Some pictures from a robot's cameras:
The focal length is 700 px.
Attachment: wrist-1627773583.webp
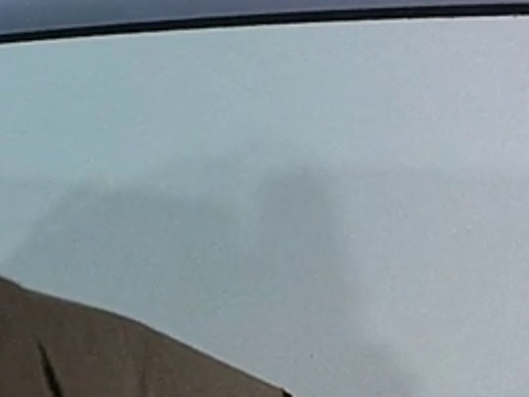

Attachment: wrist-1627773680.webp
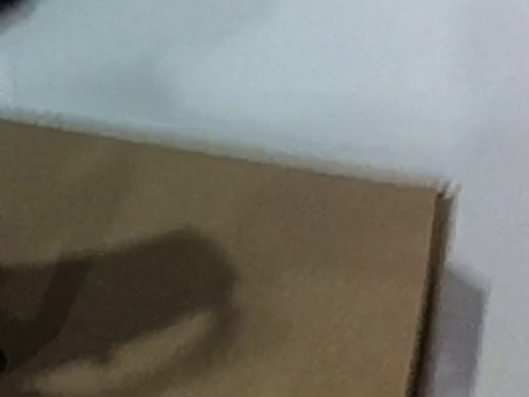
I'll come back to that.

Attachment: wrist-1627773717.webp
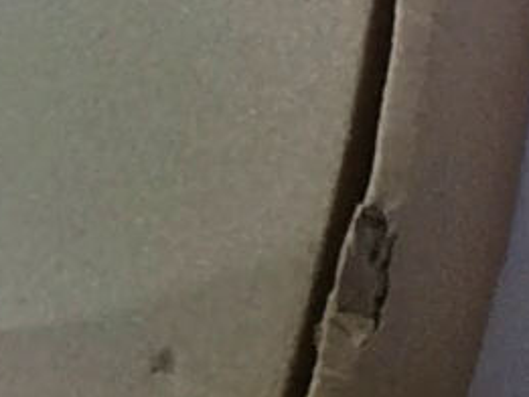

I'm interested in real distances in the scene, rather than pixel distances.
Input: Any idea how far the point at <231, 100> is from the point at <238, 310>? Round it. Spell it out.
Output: Three centimetres
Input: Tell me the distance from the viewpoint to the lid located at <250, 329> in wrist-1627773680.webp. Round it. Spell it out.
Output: Twenty-three centimetres
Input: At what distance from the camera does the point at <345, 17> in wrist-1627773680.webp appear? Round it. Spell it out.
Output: Forty centimetres
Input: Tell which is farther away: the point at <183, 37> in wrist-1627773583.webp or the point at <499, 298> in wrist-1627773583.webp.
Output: The point at <183, 37> in wrist-1627773583.webp
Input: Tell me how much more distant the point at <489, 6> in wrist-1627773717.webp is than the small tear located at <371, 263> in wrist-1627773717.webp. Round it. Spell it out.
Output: Two centimetres
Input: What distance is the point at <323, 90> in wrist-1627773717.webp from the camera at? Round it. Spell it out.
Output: Eight centimetres
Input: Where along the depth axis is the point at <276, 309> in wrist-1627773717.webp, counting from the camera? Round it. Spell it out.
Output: Eight centimetres
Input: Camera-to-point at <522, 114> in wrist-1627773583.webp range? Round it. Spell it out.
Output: Thirty-six centimetres
